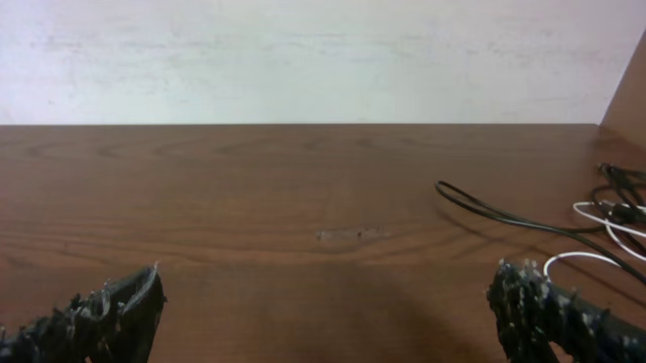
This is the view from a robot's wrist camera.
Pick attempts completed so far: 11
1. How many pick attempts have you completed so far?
11 pick attempts
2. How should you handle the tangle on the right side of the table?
Grasp it gently and avoid yanking or sharply bending the cables.
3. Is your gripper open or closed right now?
Open
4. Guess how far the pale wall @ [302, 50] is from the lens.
~21.9 inches
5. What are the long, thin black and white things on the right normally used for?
Carrying power or data
